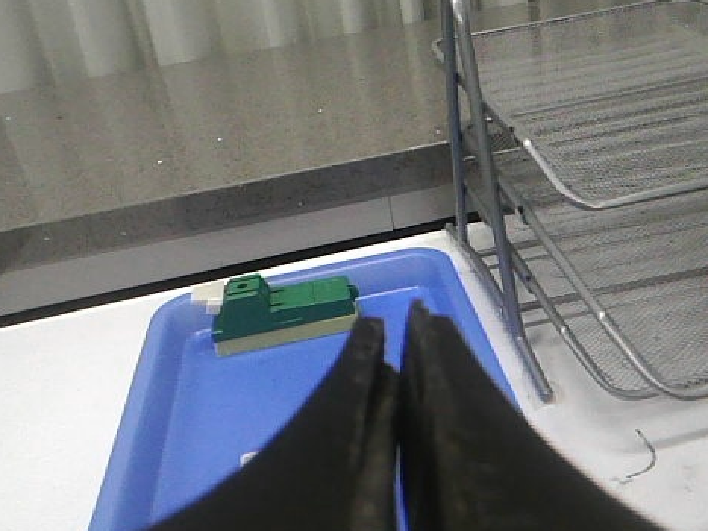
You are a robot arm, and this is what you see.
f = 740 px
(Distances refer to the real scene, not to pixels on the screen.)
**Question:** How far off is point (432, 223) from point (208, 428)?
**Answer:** 0.326 m

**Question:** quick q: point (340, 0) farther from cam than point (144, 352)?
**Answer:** Yes

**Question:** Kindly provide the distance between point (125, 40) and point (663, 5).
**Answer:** 0.876 m

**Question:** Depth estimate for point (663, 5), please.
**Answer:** 0.699 m

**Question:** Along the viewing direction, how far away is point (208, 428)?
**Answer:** 0.547 m

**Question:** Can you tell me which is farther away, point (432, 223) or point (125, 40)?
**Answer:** Point (125, 40)

